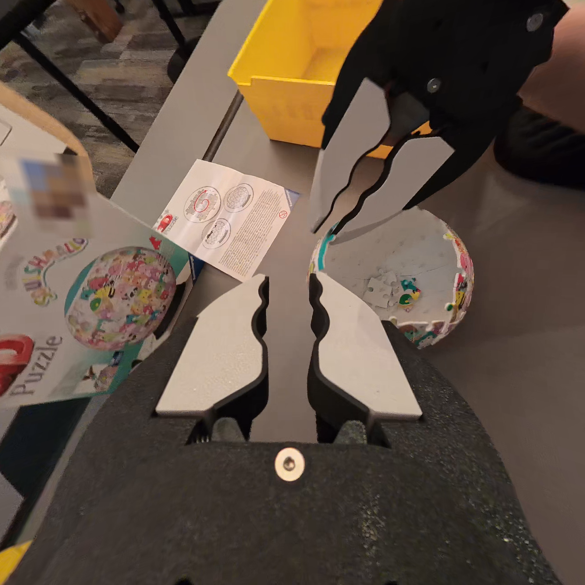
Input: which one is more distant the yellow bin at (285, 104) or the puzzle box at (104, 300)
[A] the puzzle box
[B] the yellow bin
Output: B
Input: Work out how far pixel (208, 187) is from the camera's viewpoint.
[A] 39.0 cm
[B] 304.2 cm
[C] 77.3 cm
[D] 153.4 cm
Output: A
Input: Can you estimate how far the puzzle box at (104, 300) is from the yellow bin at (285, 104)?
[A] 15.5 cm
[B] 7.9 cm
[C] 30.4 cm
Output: C
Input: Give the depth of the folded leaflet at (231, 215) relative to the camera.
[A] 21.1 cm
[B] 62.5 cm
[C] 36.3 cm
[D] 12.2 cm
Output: C
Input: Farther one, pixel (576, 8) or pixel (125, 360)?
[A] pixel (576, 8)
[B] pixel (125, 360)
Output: B
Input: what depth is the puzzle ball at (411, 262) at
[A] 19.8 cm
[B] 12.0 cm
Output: A
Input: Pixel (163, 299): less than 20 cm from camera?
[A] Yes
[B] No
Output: B
